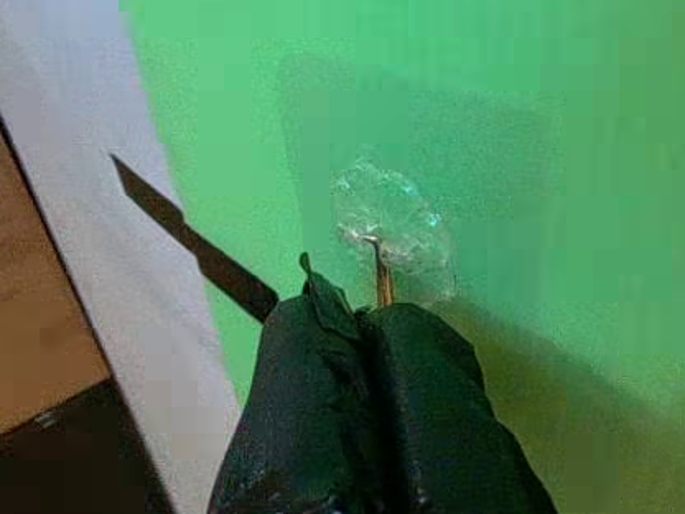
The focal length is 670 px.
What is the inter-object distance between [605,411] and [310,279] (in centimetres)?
4.3

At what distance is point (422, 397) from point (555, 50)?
0.130ft

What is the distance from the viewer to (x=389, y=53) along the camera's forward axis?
92 mm

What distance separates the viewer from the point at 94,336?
0.539 m

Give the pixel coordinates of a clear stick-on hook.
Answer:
(389, 224)

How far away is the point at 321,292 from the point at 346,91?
1.30 inches

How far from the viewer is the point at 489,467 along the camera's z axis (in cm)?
6.5

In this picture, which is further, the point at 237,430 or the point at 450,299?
the point at 450,299

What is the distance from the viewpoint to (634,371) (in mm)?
84

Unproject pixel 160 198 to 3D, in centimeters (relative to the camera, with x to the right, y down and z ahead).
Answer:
(-6.2, -2.0, 22.5)

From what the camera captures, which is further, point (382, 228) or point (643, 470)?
point (382, 228)

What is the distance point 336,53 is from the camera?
10.1 cm

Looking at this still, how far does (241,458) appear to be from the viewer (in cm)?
6.5

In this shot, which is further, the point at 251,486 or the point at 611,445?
the point at 611,445

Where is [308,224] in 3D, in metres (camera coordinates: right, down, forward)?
(-0.007, -0.006, 0.132)

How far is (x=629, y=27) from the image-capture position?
0.067 m

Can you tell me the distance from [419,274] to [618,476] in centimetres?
4.1

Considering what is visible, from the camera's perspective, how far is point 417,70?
0.294 feet
